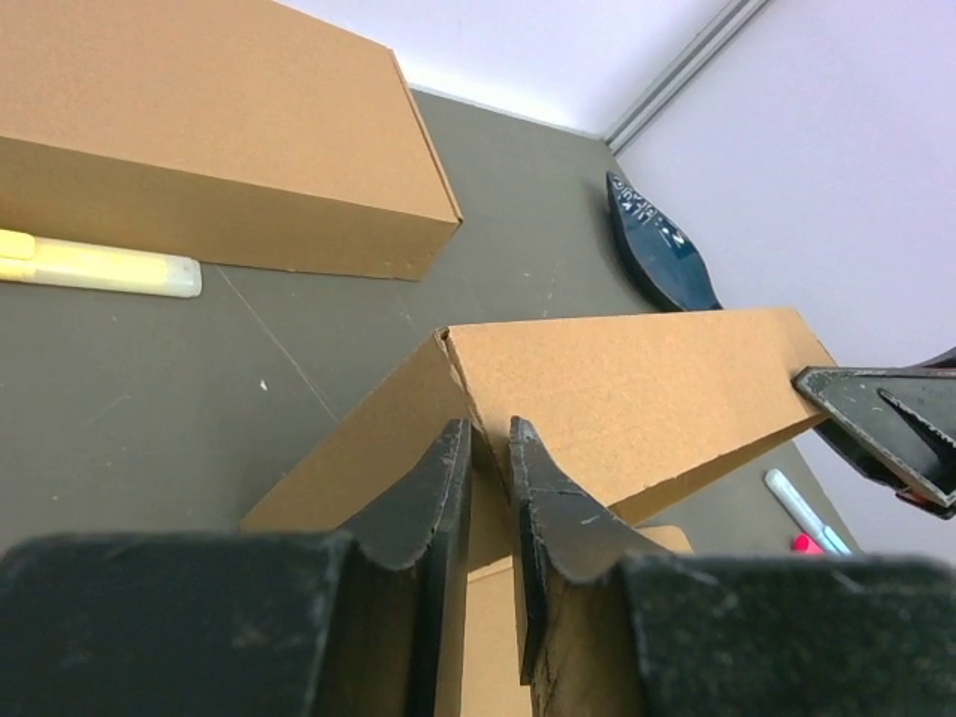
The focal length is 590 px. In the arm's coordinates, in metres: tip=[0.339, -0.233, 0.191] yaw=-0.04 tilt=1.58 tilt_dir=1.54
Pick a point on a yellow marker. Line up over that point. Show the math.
Yellow marker: pixel (32, 260)
Spot straight below the gripper: (489, 434)
Error right in the picture ≈ -0.148 m
Error up in the picture ≈ 0.121 m
Picture right, in the arm's axes = (cos(yaw), sin(yaw)) = (cos(-0.04), sin(-0.04)) = (0.999, -0.040)
Picture up, in the arm's axes = (-sin(yaw), cos(yaw)) = (0.040, 0.999)
Move = error right × picture right + error up × picture up = -0.148 × (0.999, -0.040) + 0.121 × (0.040, 0.999) = (-0.143, 0.127) m
New position = tip + move = (0.339, -0.233) + (-0.143, 0.127) = (0.196, -0.106) m
Distance to move = √((-0.143)² + 0.127²) = 0.191 m
Lined up already (within 0.02 m)? 0.191 ≥ 0.02, so no
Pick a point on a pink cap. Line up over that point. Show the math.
Pink cap: pixel (808, 548)
Spot straight below the gripper: (489, 434)
Error right in the picture ≈ -0.037 m (measured parallel to the ground, though from here the point appears right of the landing spot)
Error up in the picture ≈ -0.070 m
Picture right, in the arm's axes = (cos(yaw), sin(yaw)) = (cos(-0.04), sin(-0.04)) = (0.999, -0.040)
Picture up, in the arm's axes = (-sin(yaw), cos(yaw)) = (0.040, 0.999)
Move = error right × picture right + error up × picture up = -0.037 × (0.999, -0.040) + (-0.070) × (0.040, 0.999) = (-0.040, -0.068) m
New position = tip + move = (0.339, -0.233) + (-0.040, -0.068) = (0.299, -0.301) m
Distance to move = √((-0.040)² + (-0.068)²) = 0.079 m
Lined up already (within 0.02 m)? 0.079 ≥ 0.02, so no
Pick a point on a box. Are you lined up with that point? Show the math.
Box: pixel (244, 133)
Spot straight below the gripper: (489, 434)
Error right in the picture ≈ -0.093 m
Error up in the picture ≈ 0.216 m
Picture right, in the arm's axes = (cos(yaw), sin(yaw)) = (cos(-0.04), sin(-0.04)) = (0.999, -0.040)
Picture up, in the arm's axes = (-sin(yaw), cos(yaw)) = (0.040, 0.999)
Move = error right × picture right + error up × picture up = -0.093 × (0.999, -0.040) + 0.216 × (0.040, 0.999) = (-0.084, 0.220) m
New position = tip + move = (0.339, -0.233) + (-0.084, 0.220) = (0.255, -0.013) m
Distance to move = √((-0.084)² + 0.220²) = 0.235 m
Lined up (within 0.02 m)? 0.235 ≥ 0.02, so no
